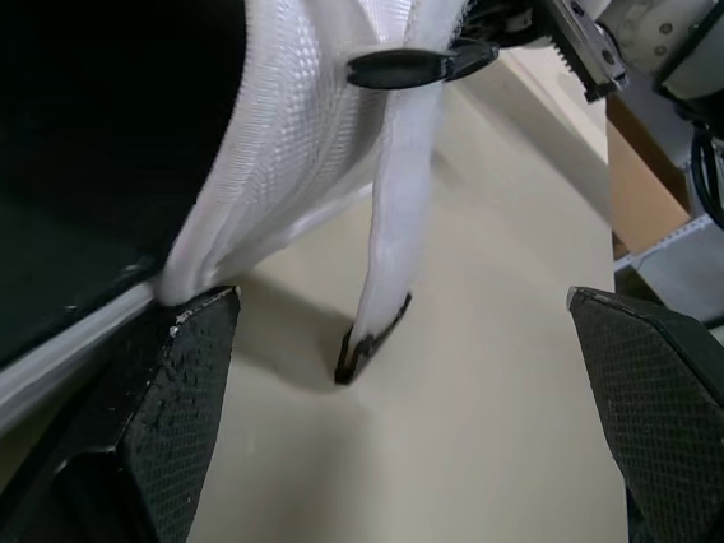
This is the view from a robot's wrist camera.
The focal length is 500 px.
distance camera to the surface at column 251, row 292:
110 millimeters
3D distance between the surface at column 63, row 344 and the loose strap at column 391, row 214:
56 millimeters
Distance (the surface at column 516, row 89, the surface at column 265, row 371):
248 millimeters
the surface at column 516, row 89 distance from lens:
287 millimeters
the loose strap at column 391, row 214 depth estimate:
91 millimeters
the surface at column 265, row 371 range from camera:
103 millimeters
